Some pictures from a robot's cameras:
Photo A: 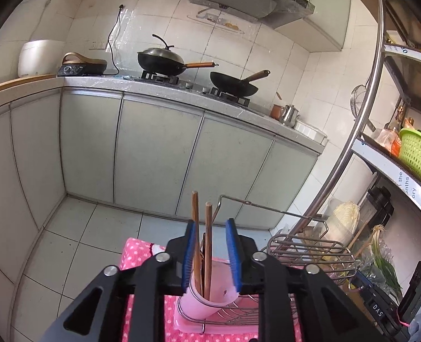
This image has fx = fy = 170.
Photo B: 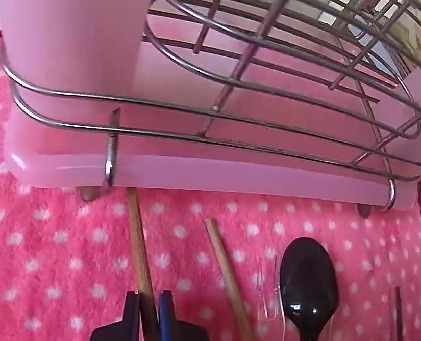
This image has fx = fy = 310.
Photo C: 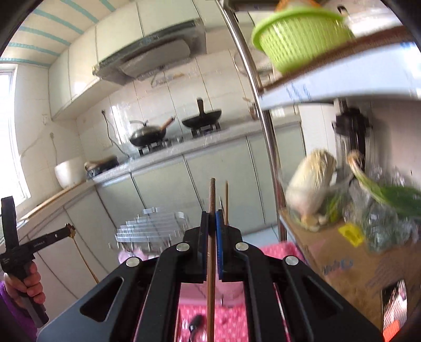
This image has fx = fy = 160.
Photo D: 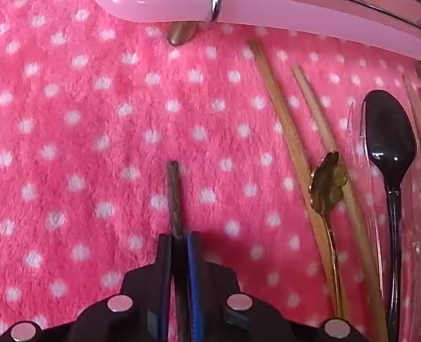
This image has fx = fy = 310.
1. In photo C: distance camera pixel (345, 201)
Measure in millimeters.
approximately 329 mm
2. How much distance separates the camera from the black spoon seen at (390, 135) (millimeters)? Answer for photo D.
approximately 160 mm
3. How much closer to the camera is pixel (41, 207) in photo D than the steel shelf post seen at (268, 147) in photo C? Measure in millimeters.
378 mm
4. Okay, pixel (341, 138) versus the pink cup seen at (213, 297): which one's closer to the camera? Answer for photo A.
the pink cup seen at (213, 297)
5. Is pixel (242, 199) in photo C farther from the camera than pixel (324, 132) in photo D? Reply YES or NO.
YES
